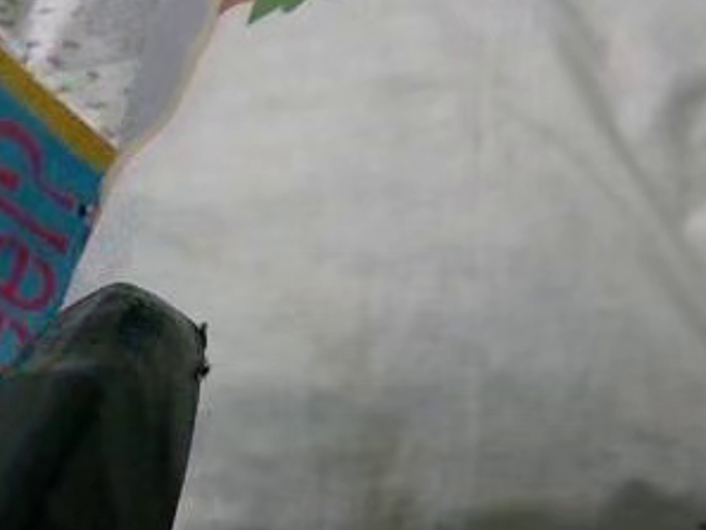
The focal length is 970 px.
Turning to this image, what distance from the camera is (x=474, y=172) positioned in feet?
0.841

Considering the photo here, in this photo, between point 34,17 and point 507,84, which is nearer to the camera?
point 507,84

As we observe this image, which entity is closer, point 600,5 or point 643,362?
point 643,362

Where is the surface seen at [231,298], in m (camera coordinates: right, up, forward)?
(-0.031, -0.009, 0.258)

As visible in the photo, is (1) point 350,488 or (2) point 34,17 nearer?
(1) point 350,488

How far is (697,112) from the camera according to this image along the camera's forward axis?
0.864ft

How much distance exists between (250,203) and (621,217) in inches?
3.94

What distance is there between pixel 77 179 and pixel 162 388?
29.0 cm

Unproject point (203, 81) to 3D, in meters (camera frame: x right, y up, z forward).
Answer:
(-0.047, 0.058, 0.313)

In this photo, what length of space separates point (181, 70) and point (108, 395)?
0.890 ft

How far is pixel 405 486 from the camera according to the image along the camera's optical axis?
0.804 ft

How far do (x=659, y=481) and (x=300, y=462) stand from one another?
9.2 cm

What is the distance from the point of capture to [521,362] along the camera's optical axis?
23.8 cm

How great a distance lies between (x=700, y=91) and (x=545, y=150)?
0.051 m

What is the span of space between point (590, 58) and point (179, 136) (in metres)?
0.124

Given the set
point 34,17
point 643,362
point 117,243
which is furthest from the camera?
point 34,17

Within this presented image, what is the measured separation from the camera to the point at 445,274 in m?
0.245

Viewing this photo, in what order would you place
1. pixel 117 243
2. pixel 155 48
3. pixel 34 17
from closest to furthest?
1. pixel 117 243
2. pixel 155 48
3. pixel 34 17

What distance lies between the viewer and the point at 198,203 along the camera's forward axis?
0.277 meters

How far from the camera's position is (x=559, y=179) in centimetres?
25.3

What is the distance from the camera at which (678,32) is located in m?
0.280

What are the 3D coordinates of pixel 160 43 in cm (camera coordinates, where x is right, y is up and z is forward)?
(-7.2, 8.3, 37.7)

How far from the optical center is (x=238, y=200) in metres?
0.272
